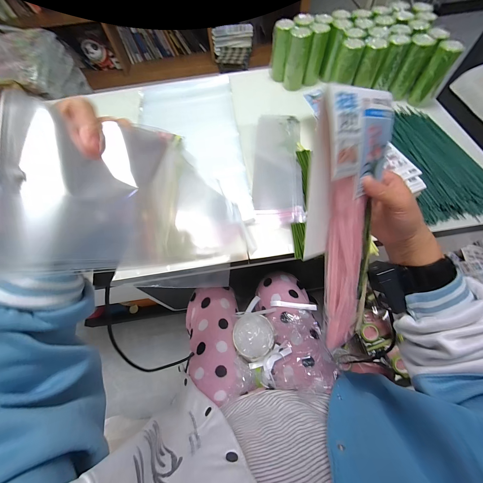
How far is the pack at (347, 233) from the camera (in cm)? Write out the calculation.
Edge pixels: (371, 89), (329, 351)
Real size ≈ 30.6 cm
Size in pixels = sqrt((371 - 329)^2 + (351 - 89)^2) = 265 px
Focal length ≈ 220 px
Distance = focal length * real size / size in pixels = 220 * 30.6 / 265 = 25.4 cm
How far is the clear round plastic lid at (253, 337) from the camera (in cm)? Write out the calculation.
Edge pixels: (253, 312), (253, 362)
Real size ≈ 11.7 cm
Size in pixels = 362 - 312 = 50 px
Distance = focal length * real size / size in pixels = 220 * 11.7 / 50 = 51.5 cm
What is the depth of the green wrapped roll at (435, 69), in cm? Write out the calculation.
Edge pixels: (456, 40), (411, 105)
Real size ≈ 22.8 cm
Size in pixels = sqrt((456 - 411)^2 + (105 - 40)^2) = 79 px
Distance = focal length * real size / size in pixels = 220 * 22.8 / 79 = 63.5 cm
